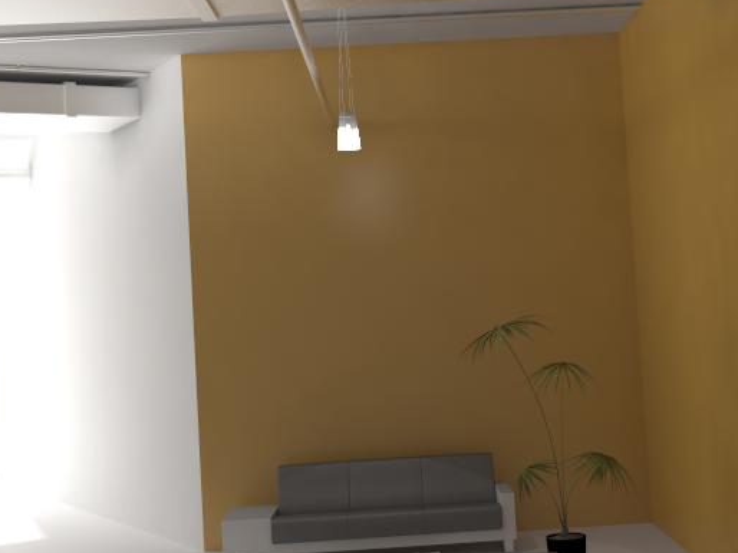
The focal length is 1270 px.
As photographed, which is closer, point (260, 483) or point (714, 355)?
point (714, 355)

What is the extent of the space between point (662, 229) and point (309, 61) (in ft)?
11.2

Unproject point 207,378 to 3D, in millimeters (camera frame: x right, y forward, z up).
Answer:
(-1448, 11608, -915)

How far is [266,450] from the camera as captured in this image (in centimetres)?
1158

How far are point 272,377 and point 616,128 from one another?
388 cm

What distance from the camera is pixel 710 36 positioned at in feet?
27.4

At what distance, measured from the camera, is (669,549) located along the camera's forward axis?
10.2 meters

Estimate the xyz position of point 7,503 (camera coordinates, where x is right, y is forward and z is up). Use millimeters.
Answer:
(-4380, 15866, -2753)

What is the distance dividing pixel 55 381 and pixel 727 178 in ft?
32.5

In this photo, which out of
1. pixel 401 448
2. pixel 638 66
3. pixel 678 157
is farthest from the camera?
pixel 401 448

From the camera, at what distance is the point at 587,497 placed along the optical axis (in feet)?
37.7

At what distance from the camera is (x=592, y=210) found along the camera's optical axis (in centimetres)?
1158

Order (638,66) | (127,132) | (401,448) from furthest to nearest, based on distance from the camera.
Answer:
(127,132)
(401,448)
(638,66)

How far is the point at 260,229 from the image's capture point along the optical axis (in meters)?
11.6

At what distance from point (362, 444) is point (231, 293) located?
1804 mm

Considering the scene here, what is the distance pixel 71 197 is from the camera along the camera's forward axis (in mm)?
14903

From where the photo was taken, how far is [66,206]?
15.1 metres

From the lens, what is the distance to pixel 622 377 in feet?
37.8

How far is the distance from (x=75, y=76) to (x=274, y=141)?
7.48 ft

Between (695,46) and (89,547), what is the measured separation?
7.29m

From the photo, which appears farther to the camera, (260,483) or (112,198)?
(112,198)

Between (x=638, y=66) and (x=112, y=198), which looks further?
(x=112, y=198)

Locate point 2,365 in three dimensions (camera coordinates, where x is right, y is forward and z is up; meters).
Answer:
(-5.08, 18.07, -1.23)
